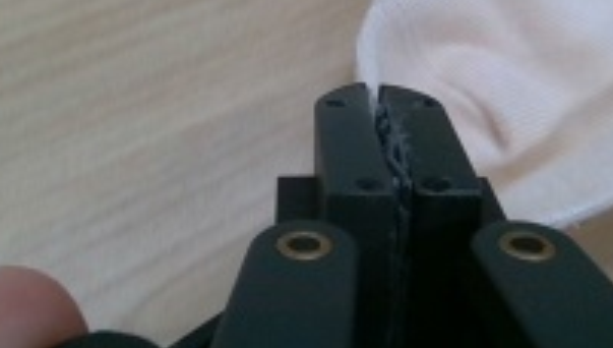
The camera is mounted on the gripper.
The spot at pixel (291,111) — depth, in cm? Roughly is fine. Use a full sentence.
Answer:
The depth of the spot at pixel (291,111) is 12 centimetres.
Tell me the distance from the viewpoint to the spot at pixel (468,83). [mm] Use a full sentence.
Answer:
Seen from the camera, the spot at pixel (468,83) lies at a depth of 116 millimetres.
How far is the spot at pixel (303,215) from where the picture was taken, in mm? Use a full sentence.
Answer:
Along the camera's viewing axis, the spot at pixel (303,215) is 89 millimetres out.
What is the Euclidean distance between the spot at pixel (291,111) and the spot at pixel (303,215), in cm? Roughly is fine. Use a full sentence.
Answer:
Going straight from the spot at pixel (291,111) to the spot at pixel (303,215) covers 4 centimetres.
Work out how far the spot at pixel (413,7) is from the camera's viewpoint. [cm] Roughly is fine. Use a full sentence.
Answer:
Seen from the camera, the spot at pixel (413,7) lies at a depth of 12 centimetres.
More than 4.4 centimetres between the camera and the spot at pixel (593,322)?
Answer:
Yes
